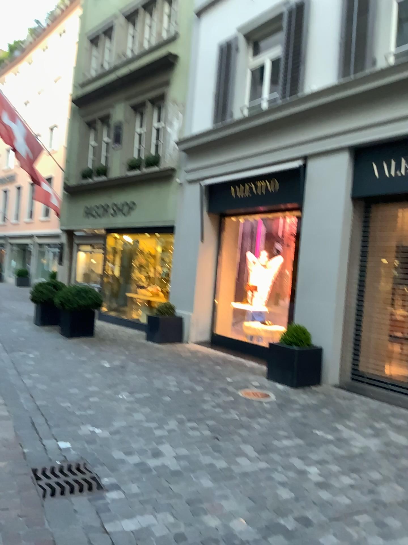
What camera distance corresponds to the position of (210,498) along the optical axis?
2.69 meters

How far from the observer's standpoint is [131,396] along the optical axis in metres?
4.64

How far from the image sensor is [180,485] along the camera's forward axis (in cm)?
283

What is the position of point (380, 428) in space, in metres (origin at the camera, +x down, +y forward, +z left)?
(1.46, 4.11, -1.61)

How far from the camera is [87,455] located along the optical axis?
319cm

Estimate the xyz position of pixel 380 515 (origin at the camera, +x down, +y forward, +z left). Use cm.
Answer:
(144, 263, -103)

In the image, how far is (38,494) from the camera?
2.62 m

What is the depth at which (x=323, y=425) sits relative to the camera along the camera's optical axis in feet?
13.5

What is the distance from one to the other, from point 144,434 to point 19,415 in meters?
1.17

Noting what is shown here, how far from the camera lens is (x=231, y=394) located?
16.1ft

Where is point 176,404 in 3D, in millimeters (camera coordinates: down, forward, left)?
(1354, 4449, 264)

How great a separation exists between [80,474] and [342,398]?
122 inches

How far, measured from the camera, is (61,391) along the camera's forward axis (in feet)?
15.4

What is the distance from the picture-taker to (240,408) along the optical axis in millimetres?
4445
